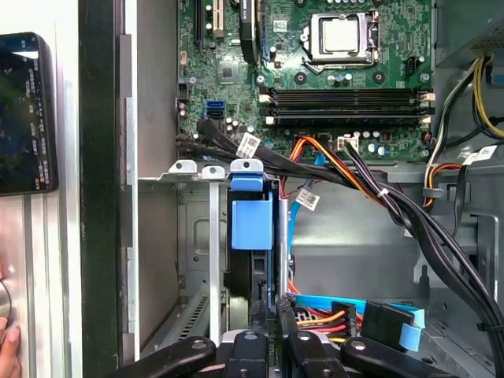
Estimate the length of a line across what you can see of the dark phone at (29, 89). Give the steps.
Physical size ≈ 16.5 cm
Endpoints: (29, 32), (29, 193)
Size in the image = 193 - 32 = 161 px
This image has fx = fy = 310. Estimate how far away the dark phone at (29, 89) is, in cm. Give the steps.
Depth = focal length * physical size / size in the image = 310 * 16.5 / 161 = 31.8 cm
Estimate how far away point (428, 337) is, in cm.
24.2
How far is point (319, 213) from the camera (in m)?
0.320
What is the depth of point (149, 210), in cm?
23.9
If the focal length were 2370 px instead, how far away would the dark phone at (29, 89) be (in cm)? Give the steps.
Depth = focal length * physical size / size in the image = 2370 * 16.5 / 161 = 242.9 cm
